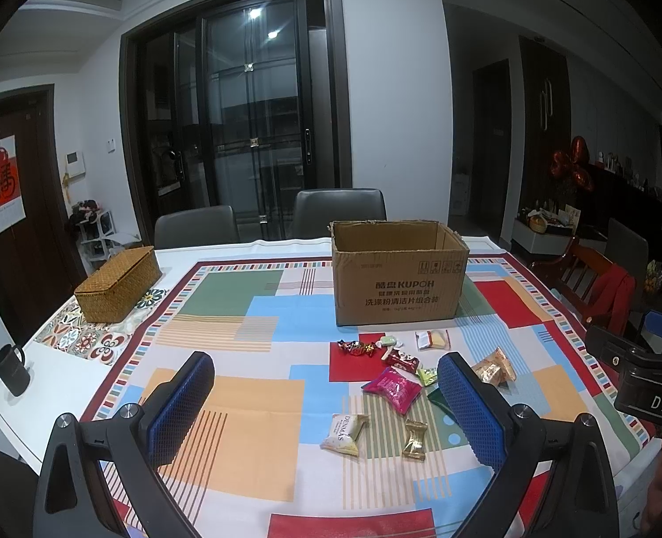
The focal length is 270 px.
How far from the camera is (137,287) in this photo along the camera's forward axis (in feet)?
1.90

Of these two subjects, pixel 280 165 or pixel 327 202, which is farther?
pixel 280 165

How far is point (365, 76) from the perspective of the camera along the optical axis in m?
1.17

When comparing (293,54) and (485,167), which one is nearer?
(293,54)

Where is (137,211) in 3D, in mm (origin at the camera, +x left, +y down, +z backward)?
(1408, -435, -1590)

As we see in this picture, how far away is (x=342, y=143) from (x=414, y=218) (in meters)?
0.60

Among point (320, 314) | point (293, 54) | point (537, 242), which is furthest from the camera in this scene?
point (537, 242)

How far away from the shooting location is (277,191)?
5.339 ft

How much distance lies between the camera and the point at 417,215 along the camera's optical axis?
1530 mm

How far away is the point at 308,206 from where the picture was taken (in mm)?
1081

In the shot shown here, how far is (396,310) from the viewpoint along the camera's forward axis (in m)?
0.47

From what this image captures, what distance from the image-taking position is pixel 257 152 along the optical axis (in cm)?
150.7

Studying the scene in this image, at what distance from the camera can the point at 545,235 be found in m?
1.82

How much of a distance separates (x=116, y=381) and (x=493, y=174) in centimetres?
346.5

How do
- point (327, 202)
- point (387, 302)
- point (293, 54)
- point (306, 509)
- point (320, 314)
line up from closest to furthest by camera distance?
point (306, 509) < point (387, 302) < point (320, 314) < point (327, 202) < point (293, 54)

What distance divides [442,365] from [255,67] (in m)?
1.76

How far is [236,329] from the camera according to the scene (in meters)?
0.48

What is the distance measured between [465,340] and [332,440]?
29.4cm

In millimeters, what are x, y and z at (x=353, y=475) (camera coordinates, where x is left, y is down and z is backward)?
(-27, 233, -241)

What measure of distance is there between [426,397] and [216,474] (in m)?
0.29

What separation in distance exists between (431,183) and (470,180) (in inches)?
90.39

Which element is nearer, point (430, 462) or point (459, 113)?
point (430, 462)

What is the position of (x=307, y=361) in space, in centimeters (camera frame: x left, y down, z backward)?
(3.7, 14.5, -41.0)
